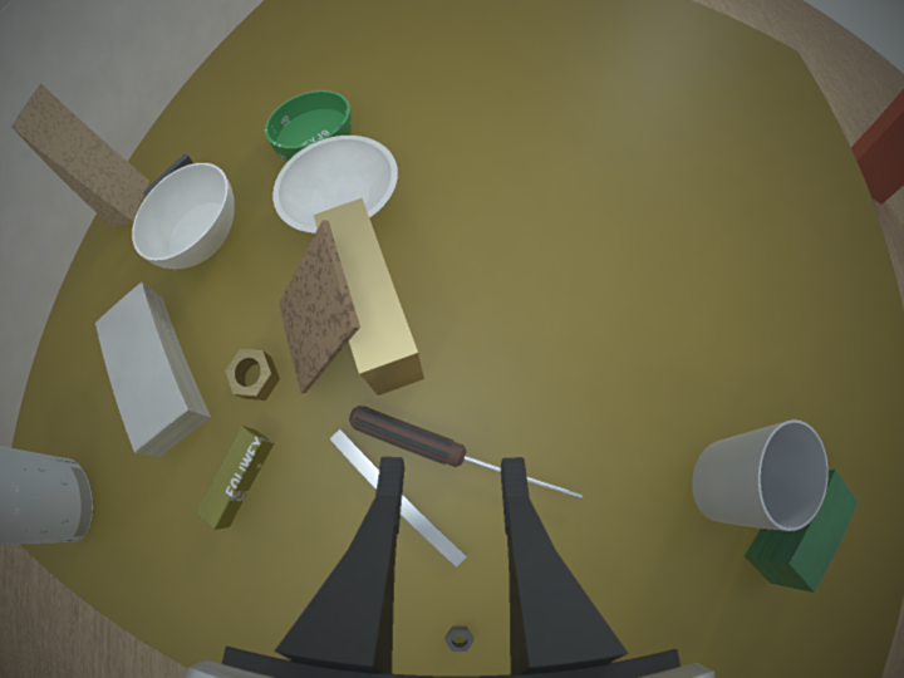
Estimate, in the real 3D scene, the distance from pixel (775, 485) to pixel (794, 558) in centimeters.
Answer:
5.8
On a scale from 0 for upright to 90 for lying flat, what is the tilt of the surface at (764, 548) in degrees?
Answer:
0
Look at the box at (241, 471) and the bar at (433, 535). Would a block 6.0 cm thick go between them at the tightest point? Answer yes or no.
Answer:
No.
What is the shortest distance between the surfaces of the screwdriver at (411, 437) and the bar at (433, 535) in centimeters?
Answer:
0.7
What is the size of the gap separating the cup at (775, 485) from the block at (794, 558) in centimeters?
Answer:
2.3
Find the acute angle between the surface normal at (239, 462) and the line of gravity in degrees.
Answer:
1
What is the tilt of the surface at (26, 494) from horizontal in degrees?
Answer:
90
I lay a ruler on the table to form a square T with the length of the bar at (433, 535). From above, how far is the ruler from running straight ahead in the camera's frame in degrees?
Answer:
45
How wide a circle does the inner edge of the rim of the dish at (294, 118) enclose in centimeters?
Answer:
7.7
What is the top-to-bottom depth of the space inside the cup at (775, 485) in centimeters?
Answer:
7.6
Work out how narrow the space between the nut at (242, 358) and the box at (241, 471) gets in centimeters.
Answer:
2.1
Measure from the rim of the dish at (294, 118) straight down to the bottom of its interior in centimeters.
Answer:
2.2
